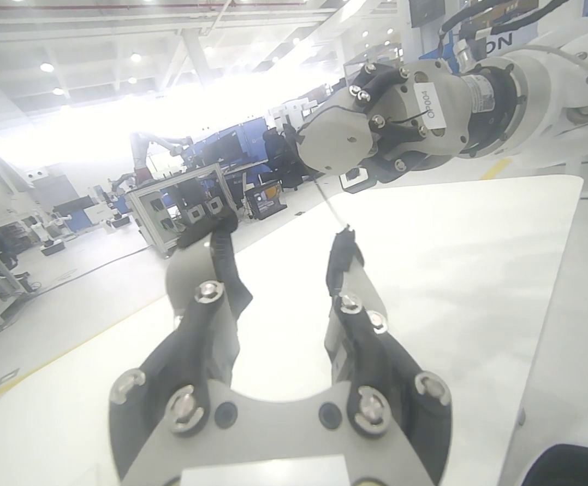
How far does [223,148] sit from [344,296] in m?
3.633

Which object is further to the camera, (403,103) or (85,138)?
(85,138)

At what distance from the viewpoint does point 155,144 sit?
326.6cm

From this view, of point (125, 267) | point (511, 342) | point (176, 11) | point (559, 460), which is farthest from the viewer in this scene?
point (176, 11)

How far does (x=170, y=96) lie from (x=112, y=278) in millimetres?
5356

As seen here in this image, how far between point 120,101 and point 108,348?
7.721 meters

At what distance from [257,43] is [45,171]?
6.309m

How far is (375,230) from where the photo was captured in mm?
544

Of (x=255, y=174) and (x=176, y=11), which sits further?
(x=176, y=11)

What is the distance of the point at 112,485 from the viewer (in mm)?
224

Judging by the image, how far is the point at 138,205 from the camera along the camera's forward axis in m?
2.917

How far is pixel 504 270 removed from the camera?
0.327m

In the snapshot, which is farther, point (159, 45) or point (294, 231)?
point (159, 45)

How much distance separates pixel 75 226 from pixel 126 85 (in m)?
3.921

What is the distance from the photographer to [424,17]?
4.995 metres

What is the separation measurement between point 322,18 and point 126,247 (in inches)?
278.57

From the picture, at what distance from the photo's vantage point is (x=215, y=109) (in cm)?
613.3

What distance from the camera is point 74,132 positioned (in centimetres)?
571.7

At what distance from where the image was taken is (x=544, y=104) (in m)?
0.196

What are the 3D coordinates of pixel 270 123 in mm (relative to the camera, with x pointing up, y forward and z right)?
(2233, 4531, -461)

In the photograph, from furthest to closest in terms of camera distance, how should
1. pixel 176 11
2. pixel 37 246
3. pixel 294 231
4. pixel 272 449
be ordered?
pixel 37 246
pixel 176 11
pixel 294 231
pixel 272 449

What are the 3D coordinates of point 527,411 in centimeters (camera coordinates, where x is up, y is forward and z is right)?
(-12.6, 19.3, 17.4)

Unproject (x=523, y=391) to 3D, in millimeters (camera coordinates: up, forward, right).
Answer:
(-118, 204, 181)
